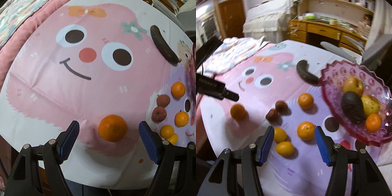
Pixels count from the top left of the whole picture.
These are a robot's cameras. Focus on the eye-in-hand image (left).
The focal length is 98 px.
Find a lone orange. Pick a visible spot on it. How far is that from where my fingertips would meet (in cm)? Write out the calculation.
Where the fingertips would meet: at (107, 122), depth: about 13.1 cm
Lone orange: at (112, 128), depth: about 13.8 cm
Ahead = object depth - fingertip depth = 13.8 - 13.1 = 0.7 cm
Right of the fingertips: about 0.7 cm
Down from the fingertips: about 1.0 cm
Total distance = sqrt(ahead^2 + right^2 + down^2) = sqrt(0.7^2 + 0.7^2 + 1.0^2) = 1.4 cm
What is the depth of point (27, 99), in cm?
14.0
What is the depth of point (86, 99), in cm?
16.6
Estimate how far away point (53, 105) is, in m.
0.152
